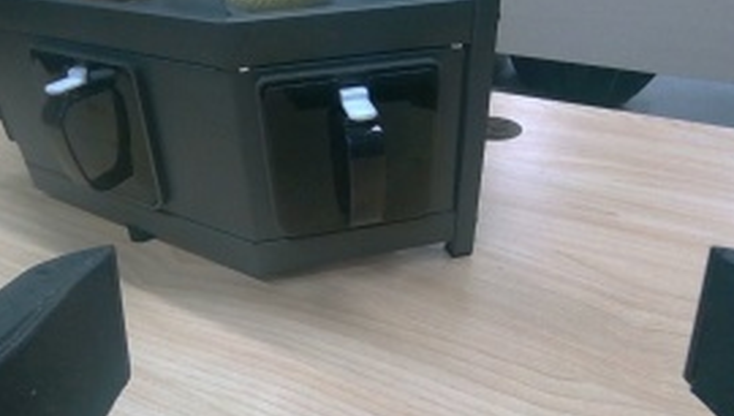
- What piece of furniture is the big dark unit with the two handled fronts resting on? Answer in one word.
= Table
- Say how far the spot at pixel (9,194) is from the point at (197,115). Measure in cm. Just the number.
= 26.2
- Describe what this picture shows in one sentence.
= A dark, angular unit with two glossy black handled fronts, each with a pale tab on its handle, stands on a light wood-grain surface, with dark gripper fingers at the lower left and right edges.
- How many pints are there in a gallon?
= Eight pints
